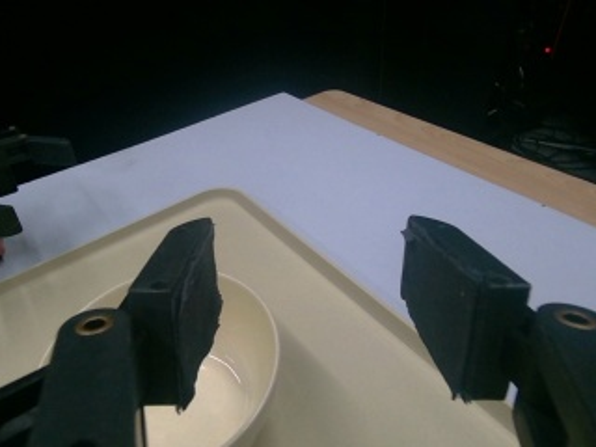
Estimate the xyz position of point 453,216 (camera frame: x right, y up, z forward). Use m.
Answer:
(0.140, 0.006, 0.374)

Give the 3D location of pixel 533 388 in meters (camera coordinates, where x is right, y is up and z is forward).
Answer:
(0.039, -0.027, 0.068)

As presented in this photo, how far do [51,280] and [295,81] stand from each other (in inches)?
47.11

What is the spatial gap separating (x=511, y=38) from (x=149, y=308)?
1.934 m

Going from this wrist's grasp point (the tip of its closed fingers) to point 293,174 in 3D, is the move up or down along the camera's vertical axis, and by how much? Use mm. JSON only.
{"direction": "up", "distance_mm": 61}

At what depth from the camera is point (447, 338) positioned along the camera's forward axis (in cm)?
8.3

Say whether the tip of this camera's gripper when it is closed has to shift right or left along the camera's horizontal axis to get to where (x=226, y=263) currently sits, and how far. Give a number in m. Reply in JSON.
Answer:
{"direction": "left", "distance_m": 0.063}

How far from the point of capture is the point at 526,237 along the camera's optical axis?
1.136 ft

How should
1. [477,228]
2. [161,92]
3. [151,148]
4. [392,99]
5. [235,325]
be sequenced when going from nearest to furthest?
[235,325] → [477,228] → [151,148] → [161,92] → [392,99]

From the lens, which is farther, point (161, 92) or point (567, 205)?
point (161, 92)

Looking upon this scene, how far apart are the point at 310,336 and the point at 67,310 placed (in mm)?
192

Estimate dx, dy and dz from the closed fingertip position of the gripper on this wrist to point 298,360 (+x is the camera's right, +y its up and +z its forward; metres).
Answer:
(-0.002, -0.083, 0.153)

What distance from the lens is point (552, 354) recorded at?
0.062 metres

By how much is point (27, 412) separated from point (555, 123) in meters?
2.189

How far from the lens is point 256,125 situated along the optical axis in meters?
0.549

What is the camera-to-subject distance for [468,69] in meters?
1.428

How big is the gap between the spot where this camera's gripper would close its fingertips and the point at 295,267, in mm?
220

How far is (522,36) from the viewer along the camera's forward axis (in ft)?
5.472

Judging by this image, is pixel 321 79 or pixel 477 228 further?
pixel 321 79

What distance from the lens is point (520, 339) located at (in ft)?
0.234

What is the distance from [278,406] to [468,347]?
0.191 meters

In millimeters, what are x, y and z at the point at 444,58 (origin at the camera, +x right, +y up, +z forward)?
(504, 571, 1425)

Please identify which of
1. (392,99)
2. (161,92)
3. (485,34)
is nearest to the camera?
(161,92)

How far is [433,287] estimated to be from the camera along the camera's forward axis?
89 mm

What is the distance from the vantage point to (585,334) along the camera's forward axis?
6.5 cm

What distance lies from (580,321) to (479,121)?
5.372 ft
